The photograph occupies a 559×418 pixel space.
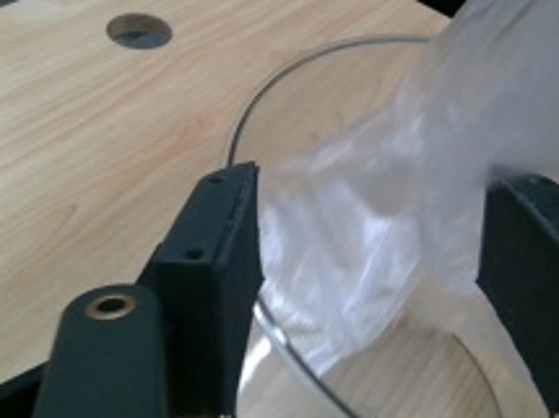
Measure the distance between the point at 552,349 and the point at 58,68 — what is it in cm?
38.9

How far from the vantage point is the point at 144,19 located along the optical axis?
451mm

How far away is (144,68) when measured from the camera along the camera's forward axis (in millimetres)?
411

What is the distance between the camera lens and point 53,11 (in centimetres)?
43.9

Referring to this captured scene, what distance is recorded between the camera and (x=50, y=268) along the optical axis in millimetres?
297

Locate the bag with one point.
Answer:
(370, 242)

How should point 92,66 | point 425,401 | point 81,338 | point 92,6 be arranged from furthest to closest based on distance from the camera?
1. point 92,6
2. point 92,66
3. point 425,401
4. point 81,338

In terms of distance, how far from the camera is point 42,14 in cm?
43.3

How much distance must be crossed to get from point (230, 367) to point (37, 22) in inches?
16.46

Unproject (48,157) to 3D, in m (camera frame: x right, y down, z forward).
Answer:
(-0.136, -0.031, 0.344)

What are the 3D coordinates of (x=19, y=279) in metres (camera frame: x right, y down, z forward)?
(-0.128, 0.034, 0.291)

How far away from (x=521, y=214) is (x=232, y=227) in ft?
0.150

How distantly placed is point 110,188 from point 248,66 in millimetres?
158

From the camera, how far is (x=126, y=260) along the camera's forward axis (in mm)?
307

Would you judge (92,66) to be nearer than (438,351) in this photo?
No

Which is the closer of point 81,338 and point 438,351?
point 81,338

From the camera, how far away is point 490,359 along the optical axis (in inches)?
11.84

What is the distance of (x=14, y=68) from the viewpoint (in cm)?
39.0
